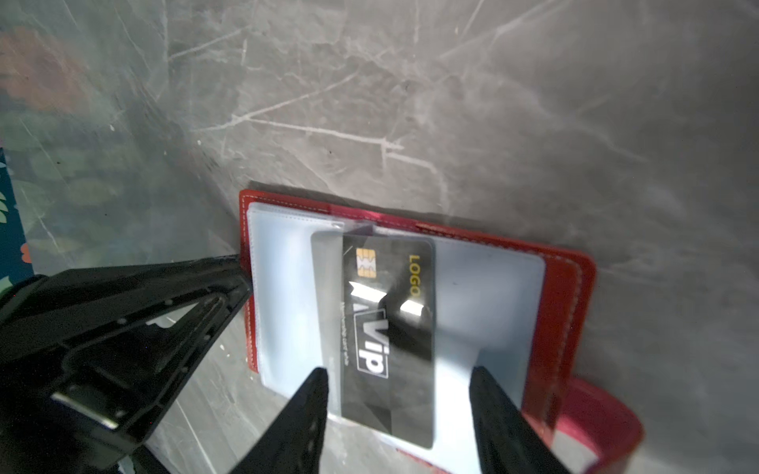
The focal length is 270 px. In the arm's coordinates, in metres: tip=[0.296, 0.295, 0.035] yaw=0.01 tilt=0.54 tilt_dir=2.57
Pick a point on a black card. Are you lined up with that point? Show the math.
Black card: at (390, 328)
Spot straight below the gripper: (409, 358)
Gap right in the image ≈ -0.008 m
Gap up in the image ≈ 0.011 m
Image right, in the arm's axes = (cos(yaw), sin(yaw)) = (cos(0.01), sin(0.01)) = (1.000, 0.010)
Image up, in the arm's axes = (-sin(yaw), cos(yaw)) = (-0.010, 1.000)
Move = gap right · image right + gap up · image up = -0.008 · (1.000, 0.010) + 0.011 · (-0.010, 1.000) = (-0.008, 0.011) m
Target = tip + move = (0.296, 0.295) + (-0.008, 0.011) = (0.288, 0.306) m
Distance to move = √((-0.008)² + 0.011²) = 0.014 m
Lined up (within 0.02 m)? 0.014 < 0.02, so yes
